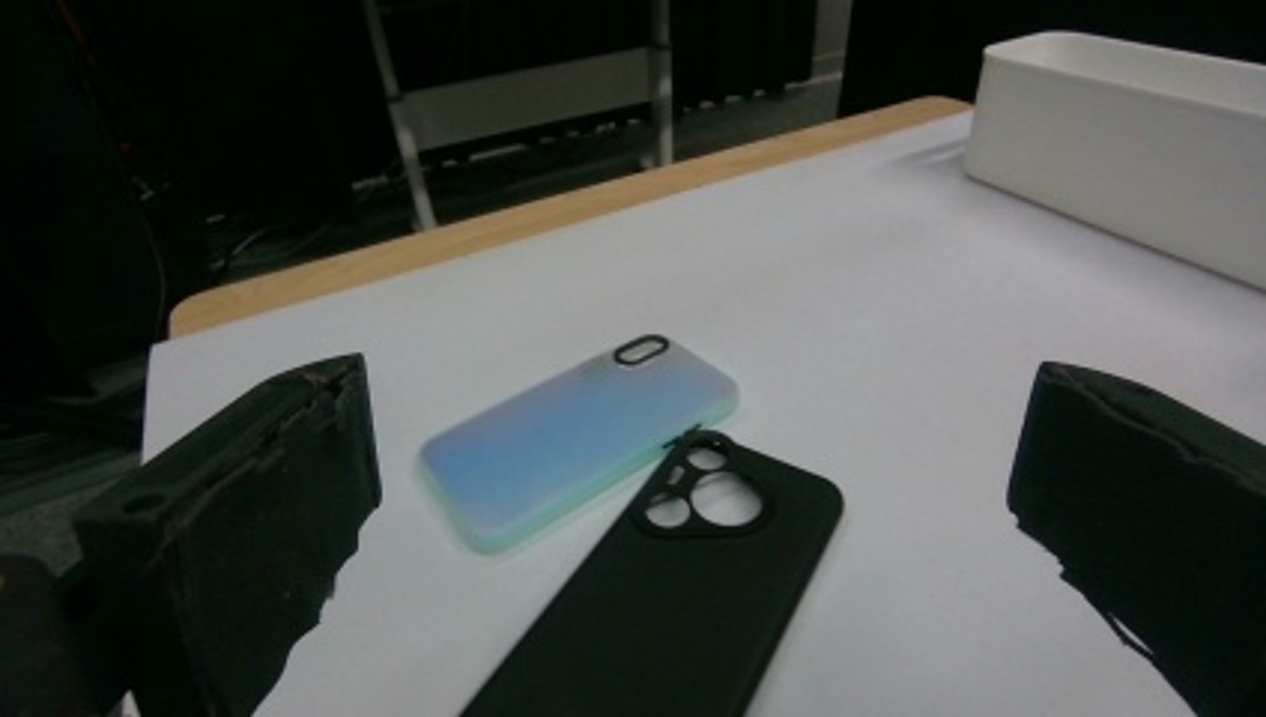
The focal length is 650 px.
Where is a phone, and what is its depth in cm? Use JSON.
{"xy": [532, 455], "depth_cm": 29.3}
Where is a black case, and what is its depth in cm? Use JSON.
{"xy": [652, 637], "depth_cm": 22.1}
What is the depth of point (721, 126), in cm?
239.3
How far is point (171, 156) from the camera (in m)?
1.647
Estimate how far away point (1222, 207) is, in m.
0.376
